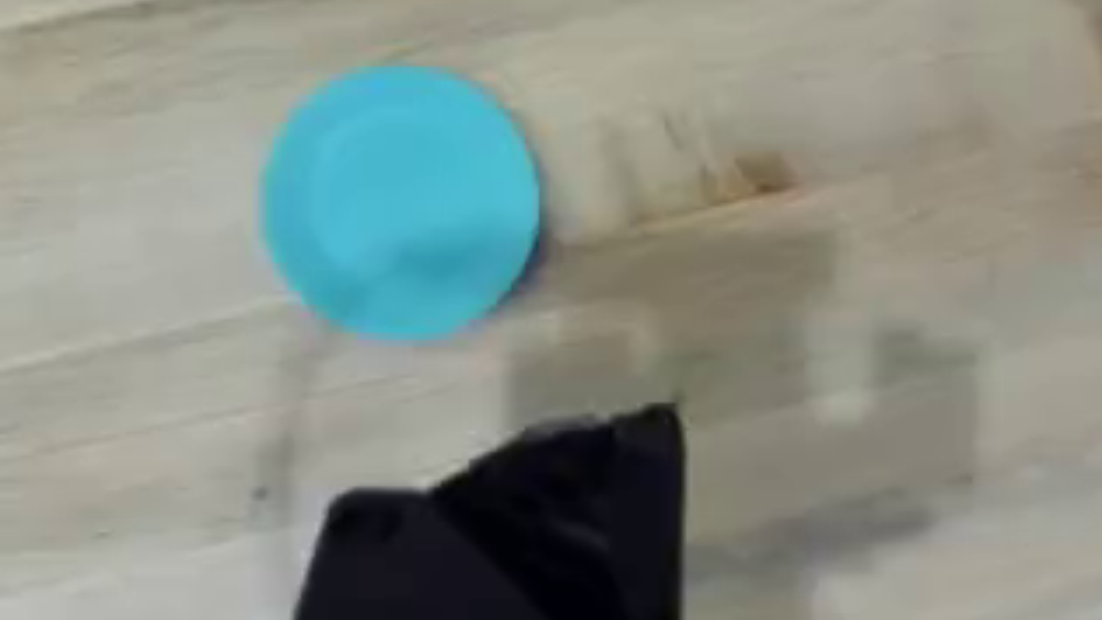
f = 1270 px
What width must the gripper clear to close on the blue plate at pixel (400,173)? Round it. Spell it out. Answer: Twelve centimetres
